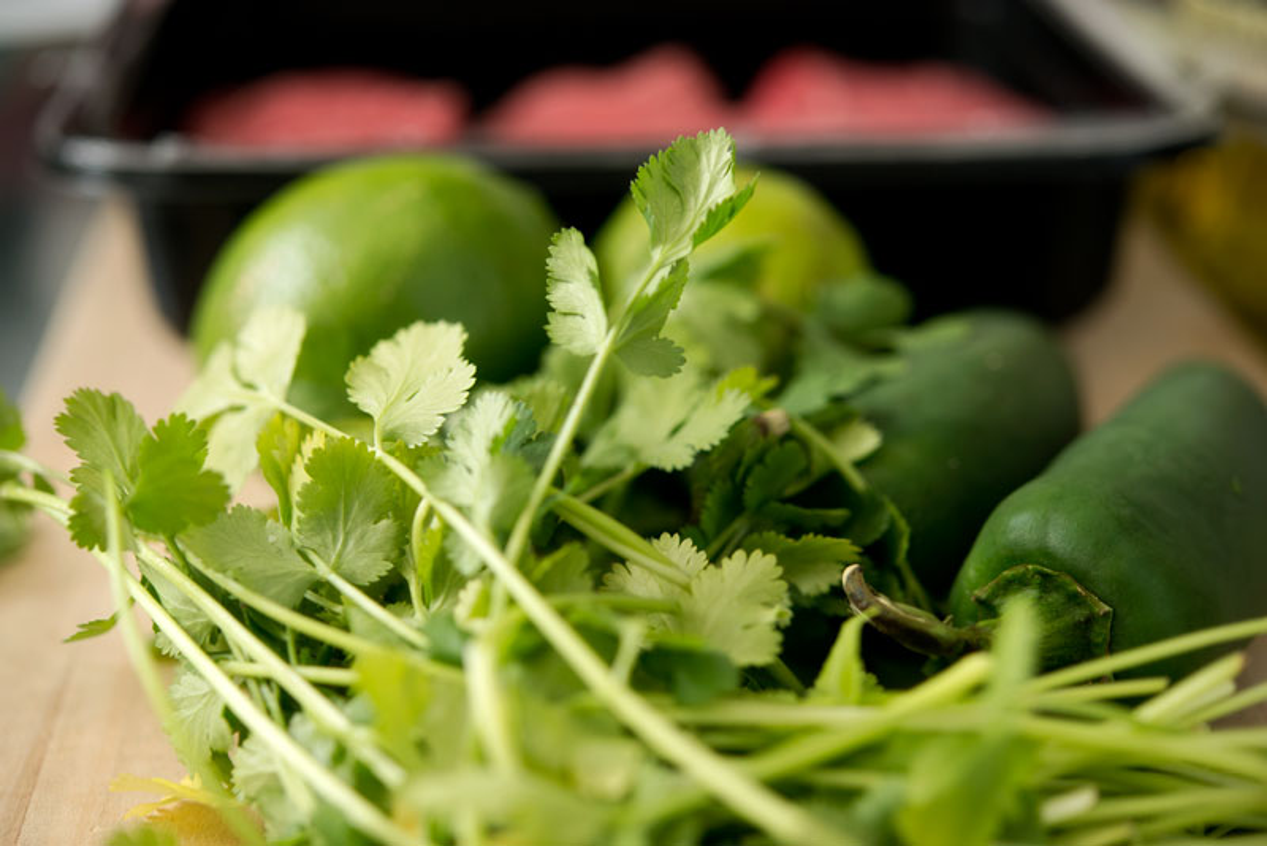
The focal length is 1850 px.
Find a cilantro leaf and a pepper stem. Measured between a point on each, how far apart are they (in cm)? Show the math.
Cilantro leaf: at (716, 599), depth ≈ 20.8 cm
Pepper stem: at (909, 621), depth ≈ 21.5 cm
Gap in the image plane ≈ 2.3 cm
Depth gap = 21.5 - 20.8 = 0.7 cm
Total distance = √(gap in the image plane² + depth gap²) = √(2.3² + 0.7²) = 2.4 cm
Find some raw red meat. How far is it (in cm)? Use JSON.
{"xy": [875, 99], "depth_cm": 43.5}
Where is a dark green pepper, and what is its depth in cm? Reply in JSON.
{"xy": [965, 428], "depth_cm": 26.5}
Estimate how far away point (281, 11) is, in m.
0.477
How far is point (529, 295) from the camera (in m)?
0.304
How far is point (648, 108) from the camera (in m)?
0.425
